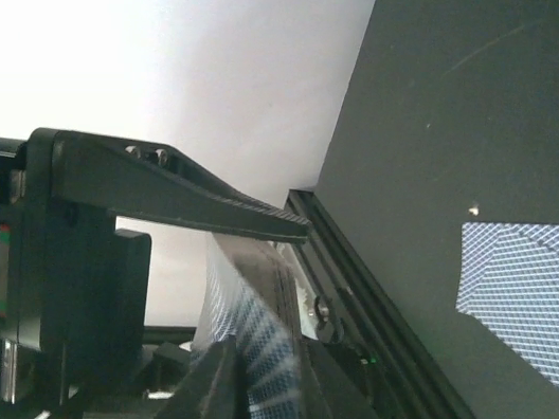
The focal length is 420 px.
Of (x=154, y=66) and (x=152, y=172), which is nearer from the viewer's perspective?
(x=152, y=172)

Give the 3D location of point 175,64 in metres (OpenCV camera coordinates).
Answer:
(-0.127, -0.177, 0.498)

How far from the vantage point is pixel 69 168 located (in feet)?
0.384

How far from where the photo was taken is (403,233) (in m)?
0.361

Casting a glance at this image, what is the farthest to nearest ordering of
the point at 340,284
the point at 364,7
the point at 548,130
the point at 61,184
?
the point at 364,7 > the point at 340,284 > the point at 548,130 > the point at 61,184

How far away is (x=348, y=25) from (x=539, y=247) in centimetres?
38.8

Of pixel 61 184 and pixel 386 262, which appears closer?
pixel 61 184

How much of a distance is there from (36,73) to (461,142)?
0.455 metres

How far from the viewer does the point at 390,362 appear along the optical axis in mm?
343

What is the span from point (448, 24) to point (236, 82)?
269mm

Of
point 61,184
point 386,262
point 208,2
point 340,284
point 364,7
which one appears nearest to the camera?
point 61,184

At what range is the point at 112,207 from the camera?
119 millimetres

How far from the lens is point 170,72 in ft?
1.646

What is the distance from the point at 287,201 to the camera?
2.058 feet

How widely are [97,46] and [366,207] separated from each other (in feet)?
1.161

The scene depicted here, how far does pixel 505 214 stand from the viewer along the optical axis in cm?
26.7

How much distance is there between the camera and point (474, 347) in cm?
27.6

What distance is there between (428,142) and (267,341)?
11.89 inches

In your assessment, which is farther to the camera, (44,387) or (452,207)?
(452,207)

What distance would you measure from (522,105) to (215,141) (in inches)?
14.97

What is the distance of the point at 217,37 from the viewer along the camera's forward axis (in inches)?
19.53

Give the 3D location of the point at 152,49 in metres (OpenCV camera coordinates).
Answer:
(-0.150, -0.190, 0.484)

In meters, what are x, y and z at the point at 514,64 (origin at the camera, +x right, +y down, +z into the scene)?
(0.149, -0.093, 0.273)
